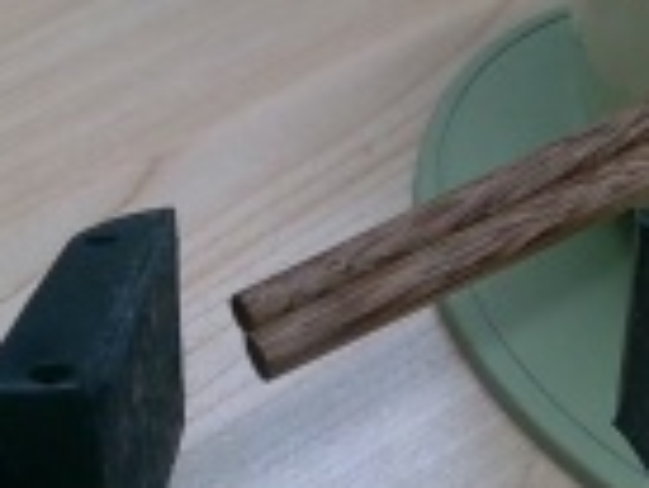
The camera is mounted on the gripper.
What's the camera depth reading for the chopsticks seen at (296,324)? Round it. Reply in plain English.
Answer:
The chopsticks seen at (296,324) sits about 4 inches away.
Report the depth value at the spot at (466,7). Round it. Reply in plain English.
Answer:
Its depth is about 10 inches.
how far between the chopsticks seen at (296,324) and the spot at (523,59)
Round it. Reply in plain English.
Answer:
The distance is about 6 inches.
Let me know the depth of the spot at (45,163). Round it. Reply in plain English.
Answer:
Close to 8 inches.
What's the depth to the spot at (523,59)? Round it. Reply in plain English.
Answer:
About 9 inches from the camera.
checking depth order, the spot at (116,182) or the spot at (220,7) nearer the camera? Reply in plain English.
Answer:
The spot at (116,182), by the look of it.
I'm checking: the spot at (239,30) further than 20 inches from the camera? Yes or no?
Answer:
no
